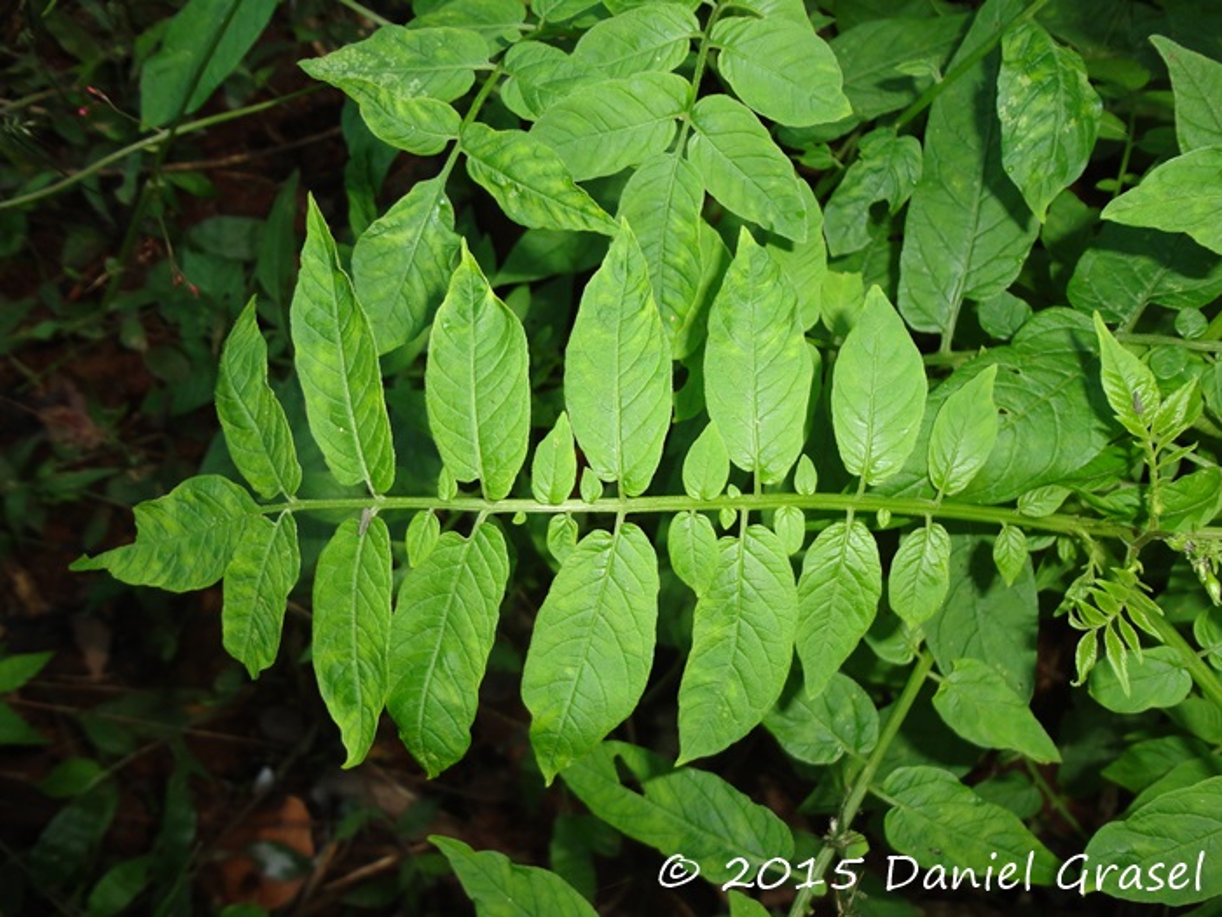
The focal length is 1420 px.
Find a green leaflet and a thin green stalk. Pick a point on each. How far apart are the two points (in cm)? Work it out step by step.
Green leaflet: pixel (339, 367), depth ~ 29.0 cm
Thin green stalk: pixel (742, 500), depth ~ 30.1 cm
Gap in the image plane ~ 8.8 cm
Depth gap = 30.1 - 29.0 = 1.1 cm
Distance = sqrt(gap in the image plane**2 + depth gap**2) = sqrt(8.8**2 + 1.1**2) = 8.9 cm
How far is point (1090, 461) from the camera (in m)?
0.326
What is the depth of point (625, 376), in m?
0.288
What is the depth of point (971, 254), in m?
0.363
